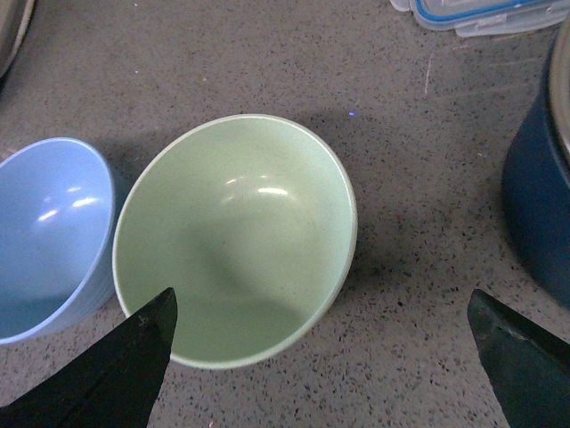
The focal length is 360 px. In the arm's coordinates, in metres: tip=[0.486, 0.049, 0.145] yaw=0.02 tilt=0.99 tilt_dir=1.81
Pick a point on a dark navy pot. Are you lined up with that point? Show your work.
Dark navy pot: pixel (535, 192)
Where the gripper would land if it went straight down: (361, 338)
Error right in the image ≈ 0.083 m
Error up in the image ≈ 0.051 m
Image right, in the arm's axes = (cos(yaw), sin(yaw)) = (cos(0.02), sin(0.02)) = (1.000, 0.020)
Image up, in the arm's axes = (-sin(yaw), cos(yaw)) = (-0.020, 1.000)
Move = error right × image right + error up × image up = 0.083 × (1.000, 0.020) + 0.051 × (-0.020, 1.000) = (0.082, 0.053) m
New position = tip + move = (0.486, 0.049) + (0.082, 0.053) = (0.568, 0.102) m
Length of the move = √(0.082² + 0.053²) = 0.098 m
Lined up (within 0.02 m)? 0.098 ≥ 0.02, so no
